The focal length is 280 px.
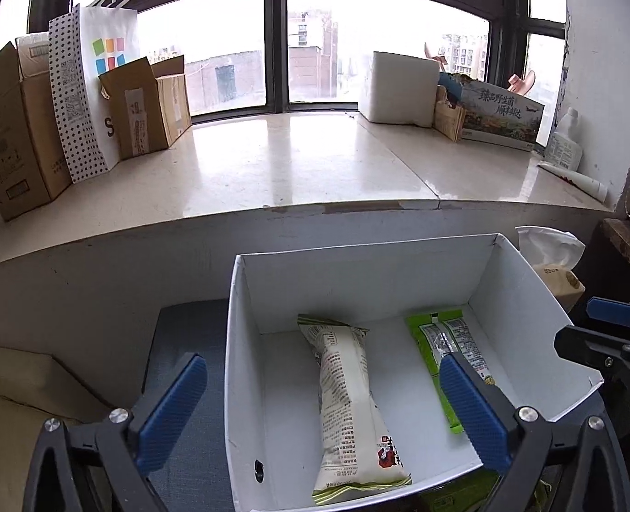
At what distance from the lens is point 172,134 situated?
53.0 centimetres

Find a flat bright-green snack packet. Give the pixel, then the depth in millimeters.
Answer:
(445, 345), 279 millimeters

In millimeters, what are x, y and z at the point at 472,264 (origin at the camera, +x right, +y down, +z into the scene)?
(182, 8, 290)

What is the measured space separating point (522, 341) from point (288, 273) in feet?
0.859

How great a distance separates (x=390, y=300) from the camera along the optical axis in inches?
11.86

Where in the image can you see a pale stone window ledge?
(284, 161)

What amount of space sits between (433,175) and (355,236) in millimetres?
162

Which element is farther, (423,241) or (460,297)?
(460,297)

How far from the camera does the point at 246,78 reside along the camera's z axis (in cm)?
66.5

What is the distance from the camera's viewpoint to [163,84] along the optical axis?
0.442 meters

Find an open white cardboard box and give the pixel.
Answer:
[527, 276]

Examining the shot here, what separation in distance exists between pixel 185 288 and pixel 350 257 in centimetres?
21.9

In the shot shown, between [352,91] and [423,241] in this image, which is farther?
[352,91]

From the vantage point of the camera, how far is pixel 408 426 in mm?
225

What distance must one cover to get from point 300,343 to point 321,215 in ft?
0.470

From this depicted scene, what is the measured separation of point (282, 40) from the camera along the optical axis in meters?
0.585

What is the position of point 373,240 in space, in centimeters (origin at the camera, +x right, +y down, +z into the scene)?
(7.0, -1.9, 33.2)

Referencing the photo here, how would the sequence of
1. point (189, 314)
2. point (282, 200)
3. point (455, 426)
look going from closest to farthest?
point (455, 426) < point (282, 200) < point (189, 314)

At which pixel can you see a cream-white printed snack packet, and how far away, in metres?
[354, 405], 0.193 metres

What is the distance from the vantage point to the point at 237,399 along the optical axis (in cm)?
16.1

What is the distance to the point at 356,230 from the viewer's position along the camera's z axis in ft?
1.052
